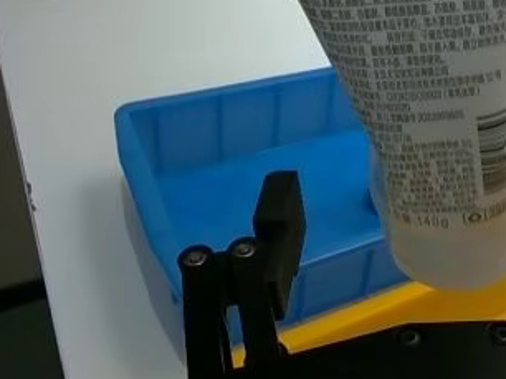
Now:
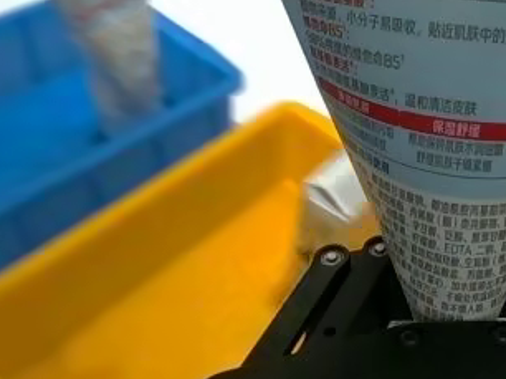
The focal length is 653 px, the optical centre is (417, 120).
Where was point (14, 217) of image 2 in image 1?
[300, 275]
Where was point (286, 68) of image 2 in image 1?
out of view
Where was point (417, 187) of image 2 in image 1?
moved
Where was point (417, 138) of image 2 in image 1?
moved
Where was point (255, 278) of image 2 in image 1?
out of view
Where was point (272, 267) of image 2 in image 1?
out of view
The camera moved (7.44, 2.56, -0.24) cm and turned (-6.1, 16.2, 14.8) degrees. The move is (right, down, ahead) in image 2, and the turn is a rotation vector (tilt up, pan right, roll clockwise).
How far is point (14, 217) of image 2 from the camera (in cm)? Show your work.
In image 1: (300, 275)
Lens distortion: too large to triangulate
Depth: about 36.4 cm
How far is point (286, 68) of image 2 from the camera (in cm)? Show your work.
In image 1: out of view, so can't triangulate
Depth: about 59.9 cm
